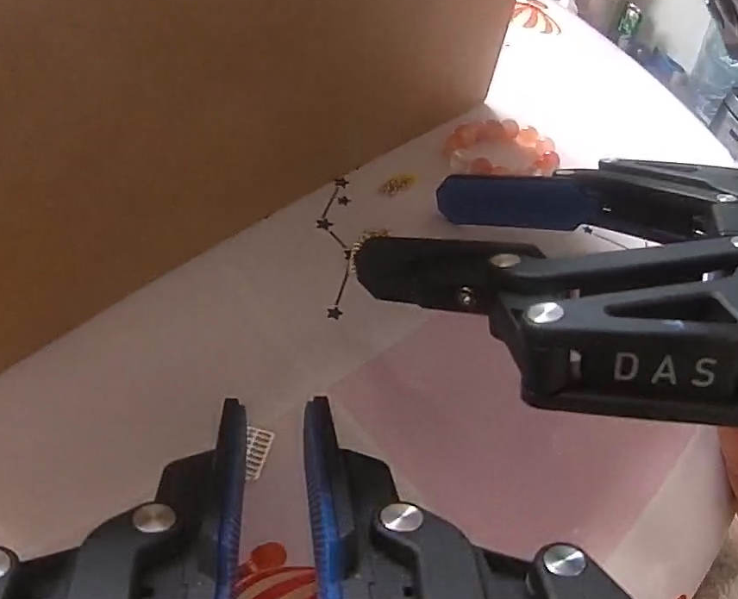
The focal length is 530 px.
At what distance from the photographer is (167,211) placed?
0.512 ft

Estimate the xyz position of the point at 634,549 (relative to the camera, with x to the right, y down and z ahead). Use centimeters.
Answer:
(9.1, 8.0, 14.6)

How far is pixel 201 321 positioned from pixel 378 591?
119 millimetres

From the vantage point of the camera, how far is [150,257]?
0.165 m

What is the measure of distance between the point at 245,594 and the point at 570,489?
0.338ft

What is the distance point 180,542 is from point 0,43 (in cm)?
10.1

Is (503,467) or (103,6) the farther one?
(503,467)

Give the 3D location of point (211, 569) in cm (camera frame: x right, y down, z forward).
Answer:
(-2.2, 4.1, 7.1)

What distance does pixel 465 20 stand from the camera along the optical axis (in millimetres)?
206

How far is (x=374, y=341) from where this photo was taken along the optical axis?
177mm

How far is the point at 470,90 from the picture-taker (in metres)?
0.253

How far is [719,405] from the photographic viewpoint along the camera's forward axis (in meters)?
0.091

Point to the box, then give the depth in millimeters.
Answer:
(95, 126), 114 millimeters

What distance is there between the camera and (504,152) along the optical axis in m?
0.244

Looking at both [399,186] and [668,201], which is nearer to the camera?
[668,201]

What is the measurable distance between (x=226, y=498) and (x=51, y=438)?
87 mm

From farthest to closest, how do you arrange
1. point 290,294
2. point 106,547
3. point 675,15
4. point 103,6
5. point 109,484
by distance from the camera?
point 675,15 → point 290,294 → point 109,484 → point 103,6 → point 106,547

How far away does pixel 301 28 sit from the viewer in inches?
5.65
